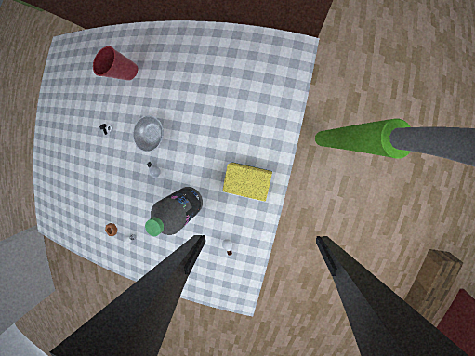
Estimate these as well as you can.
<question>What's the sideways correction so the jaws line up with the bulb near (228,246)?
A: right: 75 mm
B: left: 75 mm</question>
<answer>B</answer>
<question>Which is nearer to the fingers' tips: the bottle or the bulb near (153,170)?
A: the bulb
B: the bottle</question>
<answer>B</answer>
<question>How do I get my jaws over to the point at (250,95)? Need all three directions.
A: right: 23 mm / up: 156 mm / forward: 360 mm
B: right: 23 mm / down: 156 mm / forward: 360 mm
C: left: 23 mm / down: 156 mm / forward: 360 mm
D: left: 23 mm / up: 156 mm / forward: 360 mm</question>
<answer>D</answer>
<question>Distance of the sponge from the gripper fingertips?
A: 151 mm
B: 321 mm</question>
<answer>B</answer>
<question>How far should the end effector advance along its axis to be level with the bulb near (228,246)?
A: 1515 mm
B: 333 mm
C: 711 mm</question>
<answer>B</answer>
